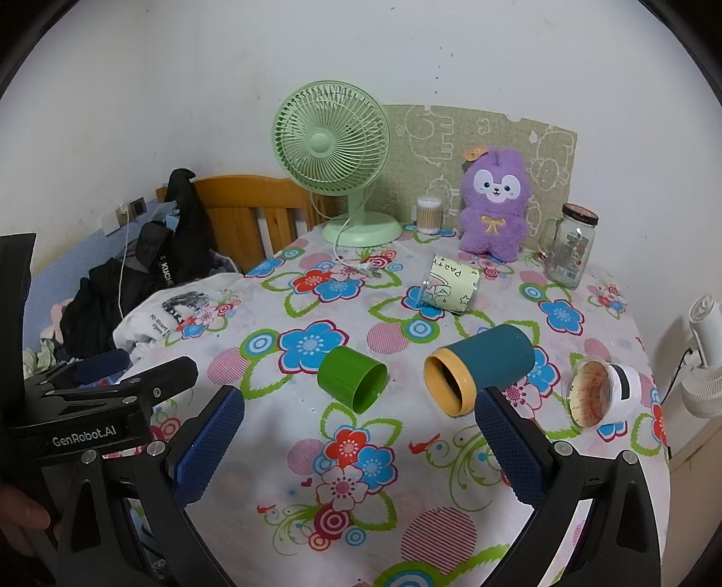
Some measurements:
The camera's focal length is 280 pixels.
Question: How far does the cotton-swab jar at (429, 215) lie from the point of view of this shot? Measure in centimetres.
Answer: 55.4 centimetres

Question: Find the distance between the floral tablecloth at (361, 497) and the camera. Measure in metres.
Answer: 0.186 metres

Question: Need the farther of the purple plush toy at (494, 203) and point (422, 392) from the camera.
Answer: the purple plush toy at (494, 203)

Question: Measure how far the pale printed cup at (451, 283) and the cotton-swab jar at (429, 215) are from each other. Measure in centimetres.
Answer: 28.2 centimetres

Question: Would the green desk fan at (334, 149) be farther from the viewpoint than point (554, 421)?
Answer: yes

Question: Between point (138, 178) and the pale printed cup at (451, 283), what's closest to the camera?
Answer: the pale printed cup at (451, 283)

